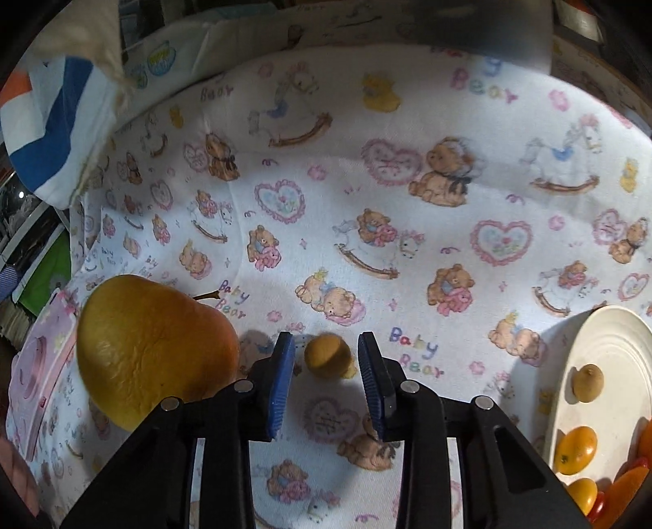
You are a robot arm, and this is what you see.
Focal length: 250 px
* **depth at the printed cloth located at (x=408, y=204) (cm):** 11.6
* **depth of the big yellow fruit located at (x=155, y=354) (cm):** 7.1
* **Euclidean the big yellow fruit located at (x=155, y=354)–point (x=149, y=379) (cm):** 1.0
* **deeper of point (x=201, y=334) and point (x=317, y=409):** point (x=317, y=409)
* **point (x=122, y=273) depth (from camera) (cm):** 24.5
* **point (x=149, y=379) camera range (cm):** 6.7
